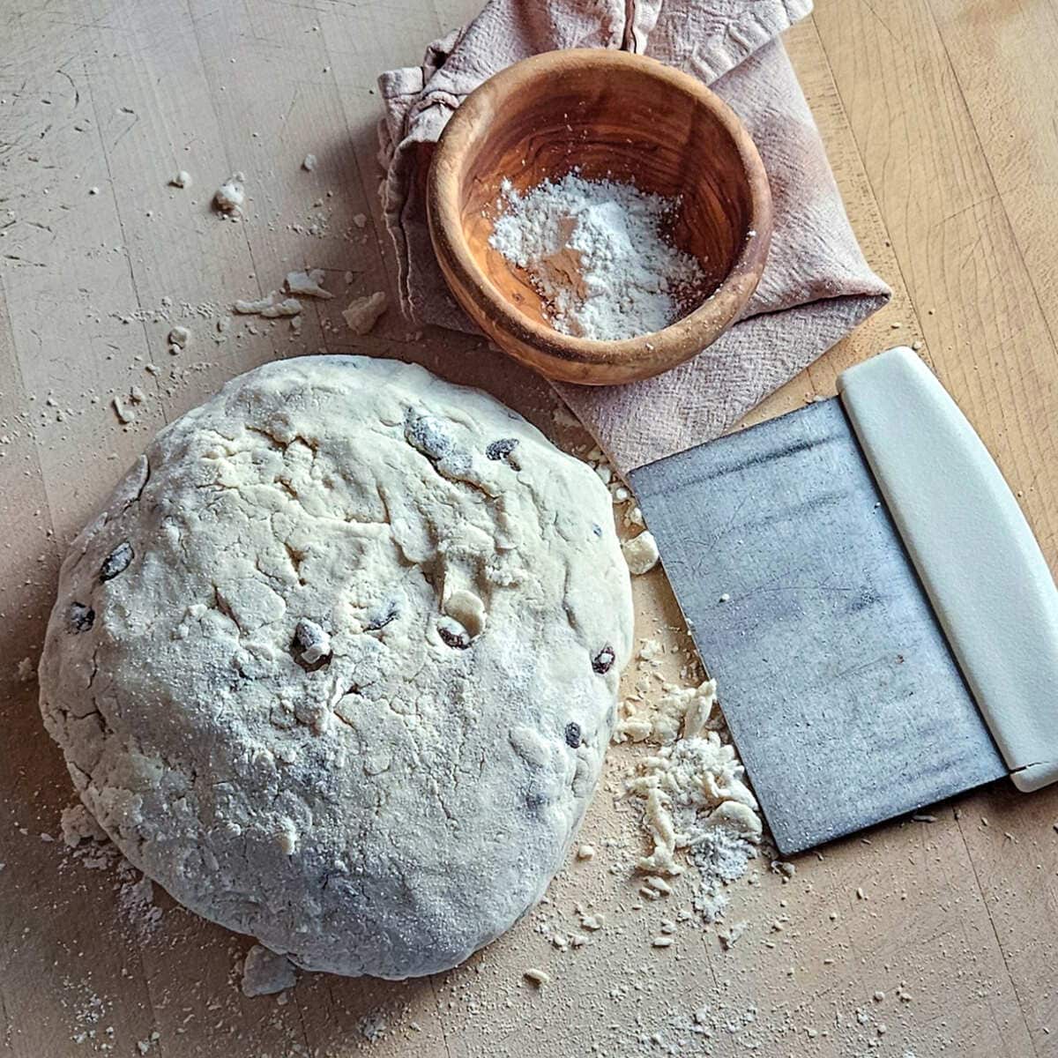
- real length of the dough crumb at (268, 307): 2.5 cm.
- width (the wooden bowl at (598, 144)): 12.2 cm.
- longest extent of the metal scraper blade: 14.8 cm.
